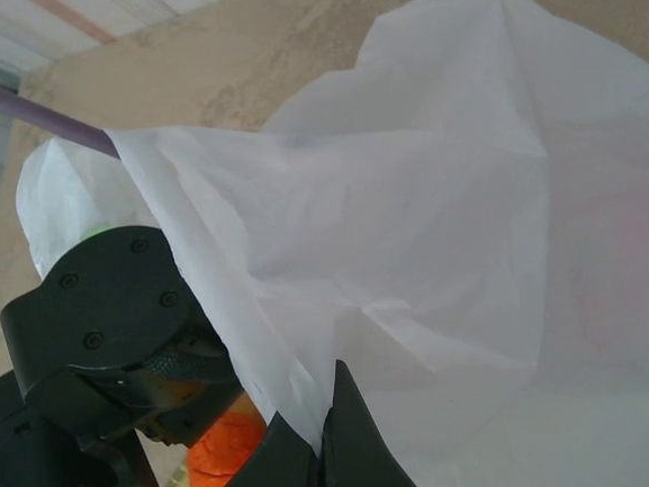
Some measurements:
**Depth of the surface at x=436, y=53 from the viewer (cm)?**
Approximately 33.3 centimetres.

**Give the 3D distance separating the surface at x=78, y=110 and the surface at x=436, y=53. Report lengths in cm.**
Approximately 53.3 centimetres.

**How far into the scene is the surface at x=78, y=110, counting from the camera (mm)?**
Approximately 627 millimetres.

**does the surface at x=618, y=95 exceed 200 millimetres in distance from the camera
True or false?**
True.

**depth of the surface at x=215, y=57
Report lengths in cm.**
Approximately 49.7 centimetres.

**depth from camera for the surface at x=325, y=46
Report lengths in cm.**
Approximately 42.2 centimetres.

